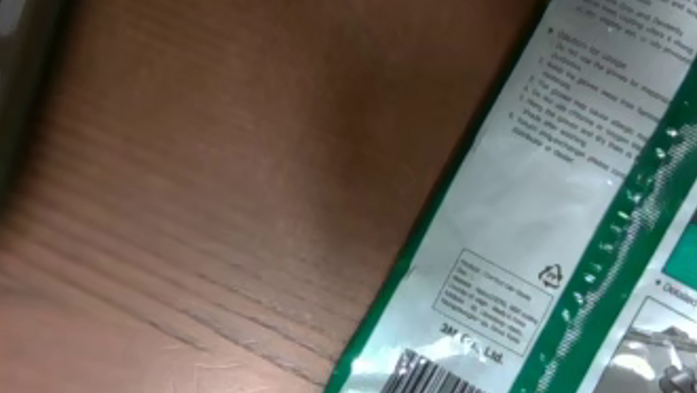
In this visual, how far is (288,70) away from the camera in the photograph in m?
0.237

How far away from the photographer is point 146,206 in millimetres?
237

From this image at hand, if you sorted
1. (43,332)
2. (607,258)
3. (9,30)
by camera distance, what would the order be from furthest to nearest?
(43,332)
(607,258)
(9,30)

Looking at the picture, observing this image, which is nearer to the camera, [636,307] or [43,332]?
[636,307]

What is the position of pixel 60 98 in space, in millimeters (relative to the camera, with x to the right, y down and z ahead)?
(-97, -33, 239)

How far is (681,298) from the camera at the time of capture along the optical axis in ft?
0.698

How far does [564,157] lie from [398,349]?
83mm

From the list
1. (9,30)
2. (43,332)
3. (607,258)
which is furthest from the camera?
(43,332)

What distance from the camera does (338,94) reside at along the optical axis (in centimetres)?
23.6

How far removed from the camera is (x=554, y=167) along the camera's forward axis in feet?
0.725

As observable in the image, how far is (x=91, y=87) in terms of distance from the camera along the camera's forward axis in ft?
0.782

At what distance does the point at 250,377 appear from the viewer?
0.234m

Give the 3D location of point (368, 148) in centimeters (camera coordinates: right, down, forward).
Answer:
(0.7, -1.6, 23.5)

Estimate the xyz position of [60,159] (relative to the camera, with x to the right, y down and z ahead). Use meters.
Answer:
(-0.097, -0.012, 0.238)

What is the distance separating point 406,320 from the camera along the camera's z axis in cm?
22.4

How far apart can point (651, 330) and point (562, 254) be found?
3.7cm

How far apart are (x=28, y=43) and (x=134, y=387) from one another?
0.115 m

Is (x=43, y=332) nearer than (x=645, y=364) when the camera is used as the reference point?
No

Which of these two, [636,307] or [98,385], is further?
[98,385]

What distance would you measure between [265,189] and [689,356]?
150 mm

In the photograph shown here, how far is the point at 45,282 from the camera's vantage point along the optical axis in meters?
0.237

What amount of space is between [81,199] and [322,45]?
0.317 ft

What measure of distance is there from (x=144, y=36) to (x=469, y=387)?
0.523 ft
